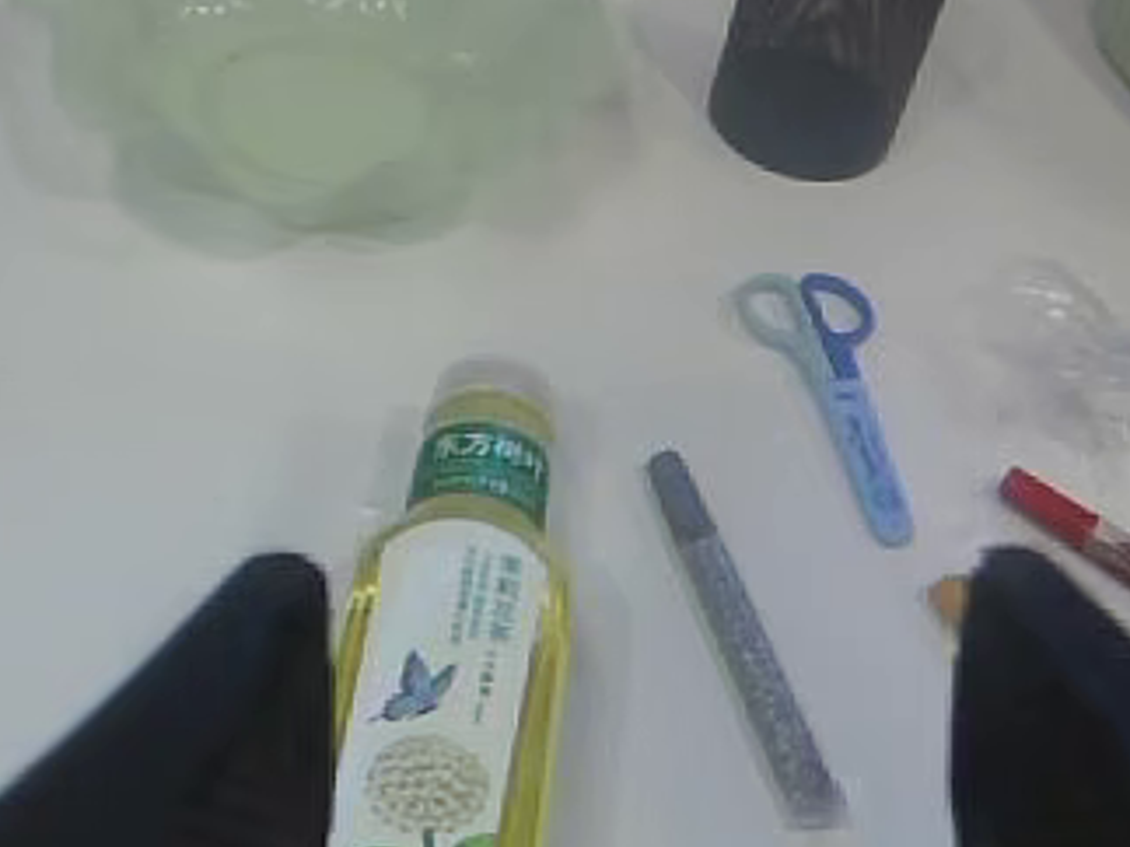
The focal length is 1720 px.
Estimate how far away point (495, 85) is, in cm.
68.4
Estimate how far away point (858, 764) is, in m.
0.500
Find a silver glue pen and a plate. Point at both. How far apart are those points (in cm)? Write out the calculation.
Silver glue pen: pixel (743, 635), depth ≈ 51.4 cm
Plate: pixel (320, 64), depth ≈ 68.9 cm
Gap across the image ≈ 24.3 cm
Depth gap = 68.9 − 51.4 = 17.5 cm
Total distance = √(gap across the image² + depth gap²) = √(24.3² + 17.5²) = 29.9 cm
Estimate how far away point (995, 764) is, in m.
0.107
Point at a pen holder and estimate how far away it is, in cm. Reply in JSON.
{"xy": [837, 64], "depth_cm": 66.3}
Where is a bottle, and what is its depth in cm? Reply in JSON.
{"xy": [428, 778], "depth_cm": 40.4}
